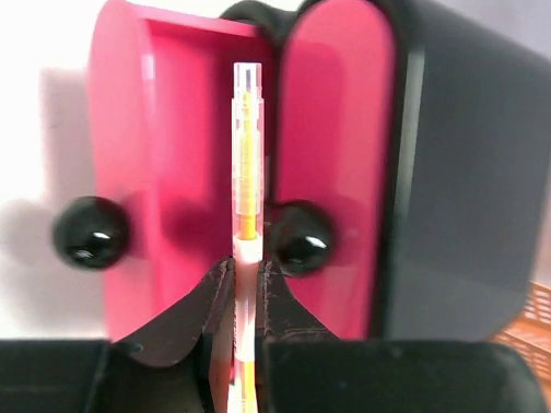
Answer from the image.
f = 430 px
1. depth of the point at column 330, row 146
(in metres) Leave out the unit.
0.175
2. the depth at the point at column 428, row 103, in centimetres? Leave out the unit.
16.0
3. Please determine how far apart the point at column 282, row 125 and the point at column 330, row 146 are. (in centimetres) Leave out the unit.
2.9
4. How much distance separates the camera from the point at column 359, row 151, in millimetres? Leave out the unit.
166
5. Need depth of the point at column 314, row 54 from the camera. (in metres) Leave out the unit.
0.178
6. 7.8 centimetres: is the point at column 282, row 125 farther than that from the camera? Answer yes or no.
yes
